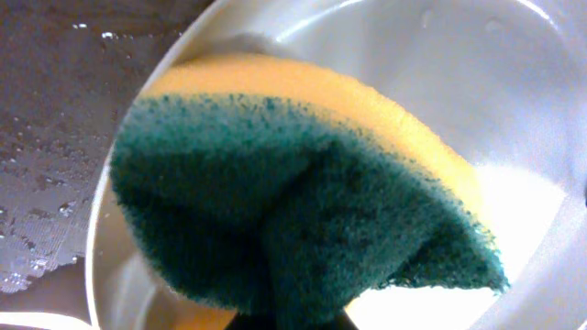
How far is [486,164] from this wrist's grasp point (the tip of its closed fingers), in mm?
80

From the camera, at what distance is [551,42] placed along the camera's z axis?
0.096m

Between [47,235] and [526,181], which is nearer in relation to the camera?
[47,235]

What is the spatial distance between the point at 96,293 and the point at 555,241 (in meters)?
0.180

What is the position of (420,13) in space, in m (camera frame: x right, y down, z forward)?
(0.036, -0.043, 0.084)

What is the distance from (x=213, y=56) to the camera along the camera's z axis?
77 mm

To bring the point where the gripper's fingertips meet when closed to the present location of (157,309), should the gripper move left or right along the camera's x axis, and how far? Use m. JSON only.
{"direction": "left", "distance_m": 0.046}

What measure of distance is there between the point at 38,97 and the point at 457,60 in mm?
114

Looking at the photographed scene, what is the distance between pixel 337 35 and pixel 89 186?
0.258ft

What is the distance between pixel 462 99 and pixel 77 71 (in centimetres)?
10.9

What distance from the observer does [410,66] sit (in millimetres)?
89

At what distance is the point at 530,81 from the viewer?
9.9 centimetres

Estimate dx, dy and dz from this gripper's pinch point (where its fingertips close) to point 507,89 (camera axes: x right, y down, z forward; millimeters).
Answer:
(72, -59, 3)

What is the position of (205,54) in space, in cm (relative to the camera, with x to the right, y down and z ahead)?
(-2.3, -2.8, 7.6)

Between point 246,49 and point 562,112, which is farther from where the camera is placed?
point 562,112

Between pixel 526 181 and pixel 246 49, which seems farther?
pixel 526 181

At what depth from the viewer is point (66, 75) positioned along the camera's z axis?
7.0cm

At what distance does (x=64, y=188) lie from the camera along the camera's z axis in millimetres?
78

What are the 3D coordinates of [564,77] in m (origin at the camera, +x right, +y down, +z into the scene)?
(0.093, -0.030, 0.101)

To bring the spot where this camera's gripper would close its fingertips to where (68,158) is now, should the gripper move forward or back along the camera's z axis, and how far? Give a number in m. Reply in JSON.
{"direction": "back", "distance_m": 0.019}

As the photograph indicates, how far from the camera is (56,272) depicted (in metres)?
0.085

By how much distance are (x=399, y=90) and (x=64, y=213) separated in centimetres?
10.2

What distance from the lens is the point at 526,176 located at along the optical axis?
11.3 centimetres

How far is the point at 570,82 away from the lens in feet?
0.335

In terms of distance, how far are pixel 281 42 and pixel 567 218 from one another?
0.461 feet
